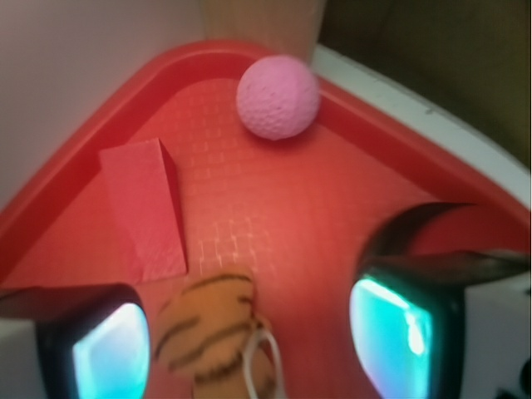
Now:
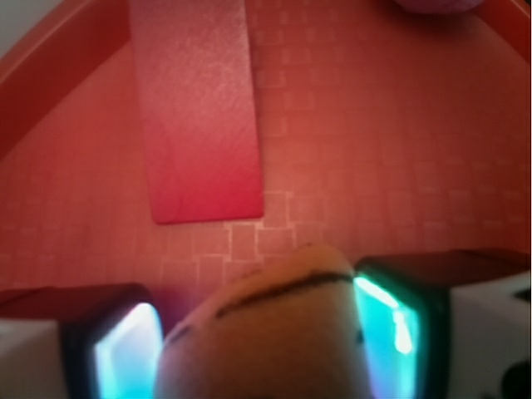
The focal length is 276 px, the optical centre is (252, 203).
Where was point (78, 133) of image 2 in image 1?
[76, 233]
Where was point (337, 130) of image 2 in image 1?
[227, 218]
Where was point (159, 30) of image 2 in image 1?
[119, 181]
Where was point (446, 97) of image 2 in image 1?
[289, 190]
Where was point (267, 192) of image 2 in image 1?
[189, 259]
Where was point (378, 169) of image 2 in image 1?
[250, 239]
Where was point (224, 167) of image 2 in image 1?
[163, 250]
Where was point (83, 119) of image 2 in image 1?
[78, 224]
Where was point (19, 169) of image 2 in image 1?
[40, 259]
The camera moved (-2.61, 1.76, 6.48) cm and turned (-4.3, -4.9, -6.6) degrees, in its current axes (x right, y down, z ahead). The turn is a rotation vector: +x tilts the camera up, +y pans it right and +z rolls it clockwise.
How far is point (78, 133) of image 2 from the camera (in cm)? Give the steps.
In image 1: (76, 233)
Lens distortion: too large to triangulate
Depth by eye ≈ 8.6 cm
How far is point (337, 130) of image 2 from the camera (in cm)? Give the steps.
In image 1: (227, 218)
Lens distortion: small
Without the rotation = (227, 218) rotated by (4.3, 4.9, 6.6) degrees = (250, 196)
Parallax in x = 250 - 337 = -87 px
Pixels from centre = 250 - 252 = -2 px
Depth = (focal length * move right - pixels from centre * move ahead) / parallax = (276 * (-2.61) - (-2) * 6.48) / (-87) = (-720.36 - (-12.96)) / (-87) = -707.4 / (-87) = 8.1 cm
